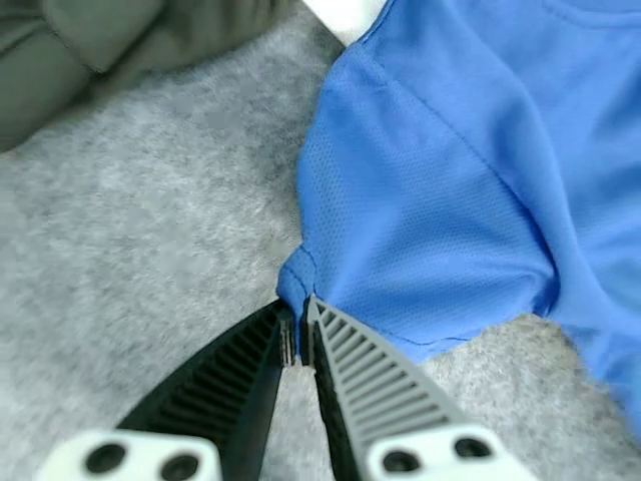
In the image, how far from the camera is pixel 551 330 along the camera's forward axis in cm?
19.1

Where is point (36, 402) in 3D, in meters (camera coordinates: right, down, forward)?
(-0.112, 0.068, 0.187)

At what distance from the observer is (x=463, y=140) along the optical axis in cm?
16.1

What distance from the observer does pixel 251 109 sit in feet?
0.53

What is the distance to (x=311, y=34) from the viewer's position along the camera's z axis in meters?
0.16

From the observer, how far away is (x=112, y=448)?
0.07 m

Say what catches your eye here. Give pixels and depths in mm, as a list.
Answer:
- olive-grey cloth (91, 45): 152 mm

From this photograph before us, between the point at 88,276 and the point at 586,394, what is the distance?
215 millimetres

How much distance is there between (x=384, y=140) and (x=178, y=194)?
0.08 metres

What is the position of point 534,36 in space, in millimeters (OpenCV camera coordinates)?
(77, -69, 158)

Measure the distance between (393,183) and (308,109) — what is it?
0.133ft

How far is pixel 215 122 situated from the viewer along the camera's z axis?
0.16m

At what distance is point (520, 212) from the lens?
0.16m

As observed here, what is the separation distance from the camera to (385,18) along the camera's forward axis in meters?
0.16

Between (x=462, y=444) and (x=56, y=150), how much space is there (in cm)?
16.1
